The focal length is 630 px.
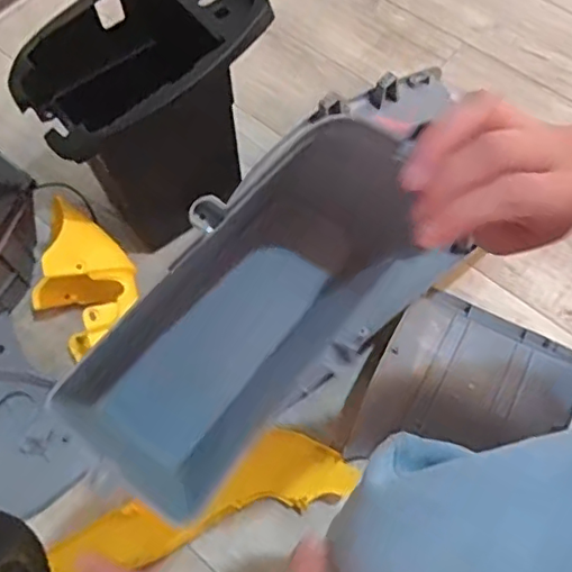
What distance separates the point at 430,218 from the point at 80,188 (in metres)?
0.924

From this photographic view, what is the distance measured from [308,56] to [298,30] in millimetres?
63

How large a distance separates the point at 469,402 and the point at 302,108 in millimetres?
611

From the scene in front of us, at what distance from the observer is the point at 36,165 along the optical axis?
111.9cm

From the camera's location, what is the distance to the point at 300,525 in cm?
83.0

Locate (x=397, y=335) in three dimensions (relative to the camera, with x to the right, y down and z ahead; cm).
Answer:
(15.1, 6.7, 85.9)

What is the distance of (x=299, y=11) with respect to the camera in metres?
1.265

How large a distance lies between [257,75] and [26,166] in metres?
0.456

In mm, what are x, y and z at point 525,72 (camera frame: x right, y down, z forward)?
(454, -405, 1206)

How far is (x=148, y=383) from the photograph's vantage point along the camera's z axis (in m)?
0.438

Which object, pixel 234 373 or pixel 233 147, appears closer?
pixel 234 373

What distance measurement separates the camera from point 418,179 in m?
0.295

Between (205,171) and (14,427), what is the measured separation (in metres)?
0.474

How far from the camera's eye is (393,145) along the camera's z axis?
312 millimetres

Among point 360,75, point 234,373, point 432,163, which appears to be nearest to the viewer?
point 432,163

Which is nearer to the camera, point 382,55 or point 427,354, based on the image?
point 427,354

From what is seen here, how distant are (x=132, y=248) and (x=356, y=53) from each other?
1.893ft

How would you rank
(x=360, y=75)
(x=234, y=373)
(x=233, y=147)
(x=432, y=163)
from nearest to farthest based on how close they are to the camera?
(x=432, y=163), (x=234, y=373), (x=233, y=147), (x=360, y=75)

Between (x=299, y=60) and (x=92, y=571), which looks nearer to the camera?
(x=92, y=571)

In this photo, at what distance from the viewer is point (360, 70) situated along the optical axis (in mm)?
1209

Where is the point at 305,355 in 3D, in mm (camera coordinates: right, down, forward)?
(29, 106, 960)

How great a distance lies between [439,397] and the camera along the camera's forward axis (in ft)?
2.812

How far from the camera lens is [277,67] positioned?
121.9 centimetres
